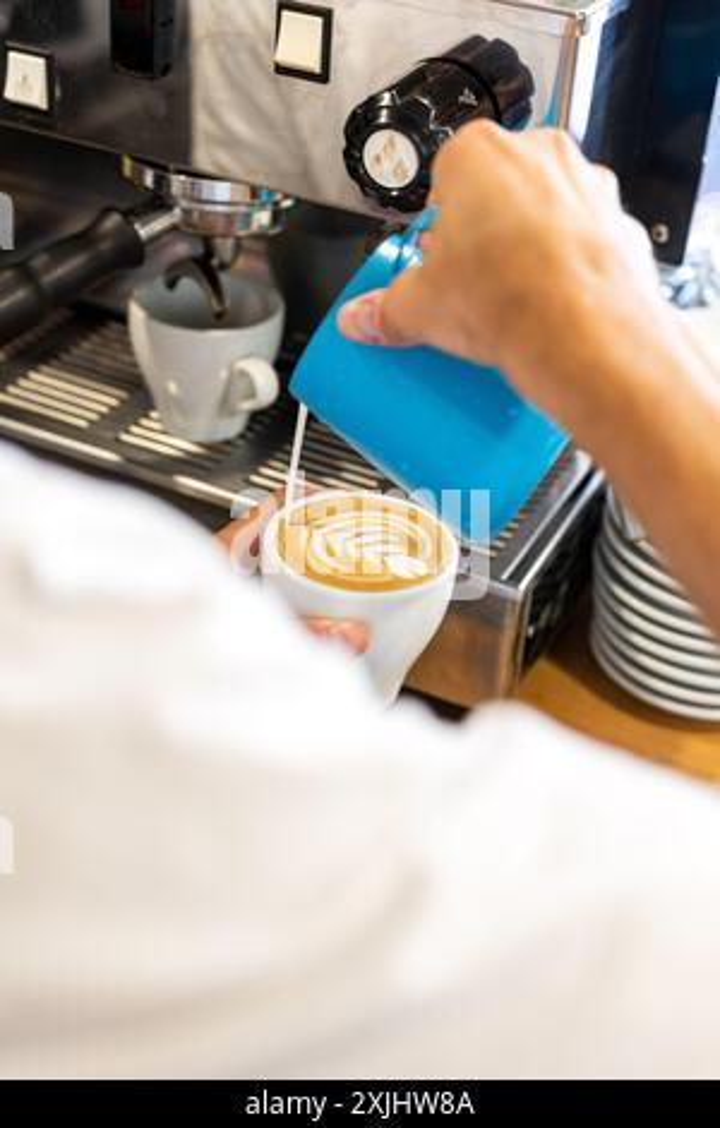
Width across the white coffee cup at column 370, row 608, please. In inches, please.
3.4 in.
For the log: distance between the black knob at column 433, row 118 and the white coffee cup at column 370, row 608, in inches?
9.2 in.
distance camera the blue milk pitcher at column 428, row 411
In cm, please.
105.1 cm.
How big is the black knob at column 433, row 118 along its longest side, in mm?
96 mm.
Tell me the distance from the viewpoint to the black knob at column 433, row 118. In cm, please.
115.4 cm.
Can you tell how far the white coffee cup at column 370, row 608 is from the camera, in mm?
1099 mm.
